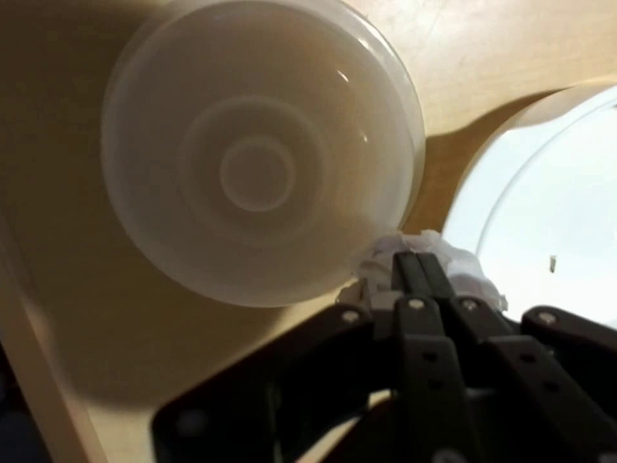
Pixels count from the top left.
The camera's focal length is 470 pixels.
The z-distance from the camera to the point at (15,387) is 57.6 cm.
Depth-wise, of the translucent bowl at (257,173) and the point at (445,191), the nearer is the translucent bowl at (257,173).
The estimated depth of the crumpled white paper scrap at (468,270) from the camera is 15.6 cm.
The z-distance from the camera to the point at (144,195) is 26.7 cm.
The camera sees the point at (162,251) at a depth of 27.6 cm.
The distance separating the crumpled white paper scrap at (468,270) and the translucent bowl at (257,173) is roughly 14.4 cm.
